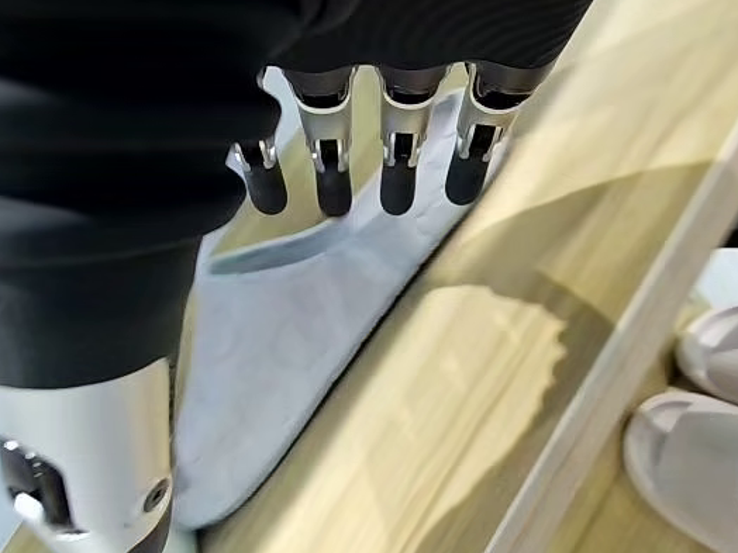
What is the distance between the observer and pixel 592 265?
0.14 meters

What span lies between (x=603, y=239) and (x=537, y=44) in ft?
0.27

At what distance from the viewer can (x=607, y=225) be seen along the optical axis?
14.3cm

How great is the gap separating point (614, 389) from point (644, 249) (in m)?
0.04

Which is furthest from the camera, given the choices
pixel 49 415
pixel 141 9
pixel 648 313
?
pixel 648 313

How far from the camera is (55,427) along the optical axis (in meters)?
0.07

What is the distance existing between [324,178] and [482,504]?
0.11 metres

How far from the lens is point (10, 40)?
0.134 ft

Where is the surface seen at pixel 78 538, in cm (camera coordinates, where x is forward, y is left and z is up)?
(7.7, 5.0, -4.5)

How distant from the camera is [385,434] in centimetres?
17.9

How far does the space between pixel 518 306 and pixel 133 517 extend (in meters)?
0.13

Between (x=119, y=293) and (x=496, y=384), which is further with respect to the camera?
(x=496, y=384)

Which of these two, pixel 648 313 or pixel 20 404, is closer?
pixel 20 404

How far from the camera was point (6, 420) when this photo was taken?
2.50 inches

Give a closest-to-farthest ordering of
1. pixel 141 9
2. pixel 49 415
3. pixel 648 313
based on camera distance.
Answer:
pixel 141 9 → pixel 49 415 → pixel 648 313

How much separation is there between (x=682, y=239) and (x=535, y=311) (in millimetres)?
46

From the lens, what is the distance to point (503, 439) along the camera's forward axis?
13.3 centimetres

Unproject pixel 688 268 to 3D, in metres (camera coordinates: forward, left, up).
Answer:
(0.126, -0.091, 0.002)

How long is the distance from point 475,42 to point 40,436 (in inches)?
3.65

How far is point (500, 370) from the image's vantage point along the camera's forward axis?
14.8 cm

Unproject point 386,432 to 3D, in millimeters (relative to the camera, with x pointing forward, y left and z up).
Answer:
(179, -7, -63)

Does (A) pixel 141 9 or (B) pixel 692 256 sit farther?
(B) pixel 692 256

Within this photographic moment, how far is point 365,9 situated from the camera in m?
0.07
